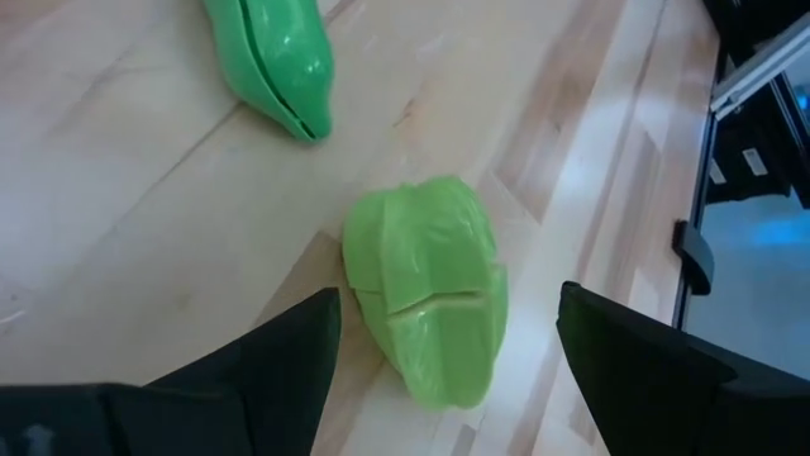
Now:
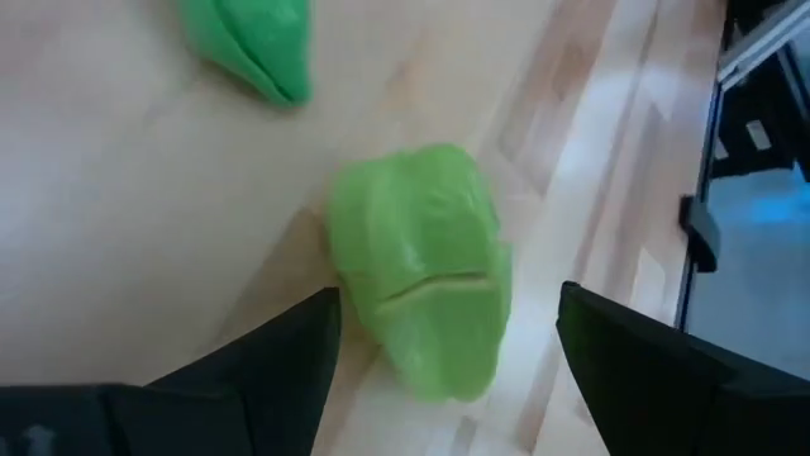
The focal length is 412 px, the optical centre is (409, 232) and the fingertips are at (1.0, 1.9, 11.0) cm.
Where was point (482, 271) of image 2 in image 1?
[480, 290]
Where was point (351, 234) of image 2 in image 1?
[363, 256]
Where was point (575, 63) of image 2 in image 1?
[571, 96]
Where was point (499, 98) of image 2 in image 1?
[499, 130]
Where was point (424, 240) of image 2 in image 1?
[429, 262]
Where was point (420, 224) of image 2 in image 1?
[426, 248]
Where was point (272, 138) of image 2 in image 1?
[296, 170]
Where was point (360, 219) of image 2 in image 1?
[372, 243]
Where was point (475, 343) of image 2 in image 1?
[473, 356]
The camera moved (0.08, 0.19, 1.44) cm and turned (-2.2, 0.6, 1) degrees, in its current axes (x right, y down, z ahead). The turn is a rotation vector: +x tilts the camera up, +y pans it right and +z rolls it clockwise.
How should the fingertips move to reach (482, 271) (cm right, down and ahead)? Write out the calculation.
In image 1: (480, 290)
Lens distortion: small
Without the rotation = (480, 290) rotated by (2.2, -0.6, -1) degrees = (476, 273)
Disparity in x = 476 - 482 = -6 px, too small to triangulate
Depth ≈ 10.3 cm
Right of the camera = (x - centre x) · depth / focal length = (482 - 409) · 10.3 / 412 = 1.8 cm
Down from the camera = (y - centre y) · depth / focal length = (271 - 232) · 10.3 / 412 = 1.0 cm
From the fingertips = (right, down, depth) - fingertips = (1.8, 1.0, 10.3) - (1.0, 1.9, 11.0) = (0.8, -0.9, -0.7) cm
Is that point where the fingertips would close? maybe
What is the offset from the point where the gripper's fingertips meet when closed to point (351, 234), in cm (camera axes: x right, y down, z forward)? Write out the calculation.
In image 1: (363, 256)
Lens distortion: small
Without the rotation = (363, 256) rotated by (2.2, -0.6, -1) degrees = (359, 241)
Disparity in x = 359 - 351 = 8 px, too small to triangulate
Depth ≈ 10.5 cm
Right of the camera = (x - centre x) · depth / focal length = (351 - 409) · 10.5 / 412 = -1.5 cm
Down from the camera = (y - centre y) · depth / focal length = (234 - 232) · 10.5 / 412 = 0.1 cm
From the fingertips = (right, down, depth) - fingertips = (-1.5, 0.1, 10.5) - (1.0, 1.9, 11.0) = (-2.5, -1.8, -0.5) cm
Is that point where the fingertips would close? no
